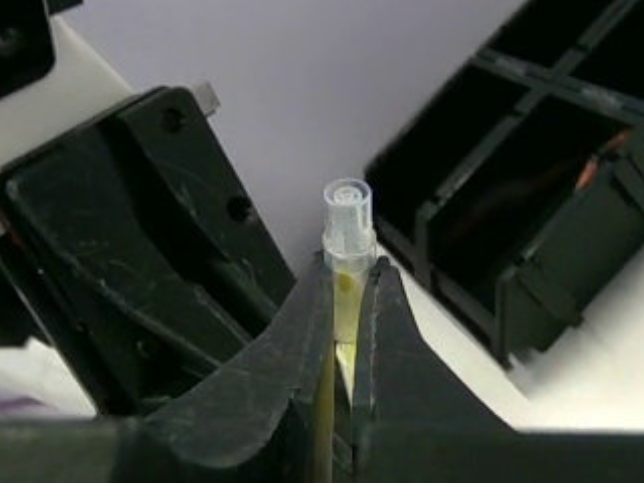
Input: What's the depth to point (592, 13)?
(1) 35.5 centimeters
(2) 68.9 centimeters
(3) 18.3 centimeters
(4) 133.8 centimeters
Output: 2
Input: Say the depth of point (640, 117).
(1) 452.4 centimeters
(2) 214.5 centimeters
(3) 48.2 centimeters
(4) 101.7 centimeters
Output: 3
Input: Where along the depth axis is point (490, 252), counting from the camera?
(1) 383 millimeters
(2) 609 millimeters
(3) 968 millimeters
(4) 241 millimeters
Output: 2
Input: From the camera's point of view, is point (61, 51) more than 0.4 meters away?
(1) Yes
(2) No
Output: 2
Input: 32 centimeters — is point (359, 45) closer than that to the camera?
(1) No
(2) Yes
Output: 1
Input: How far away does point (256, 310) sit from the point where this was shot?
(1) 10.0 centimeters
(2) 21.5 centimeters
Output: 2
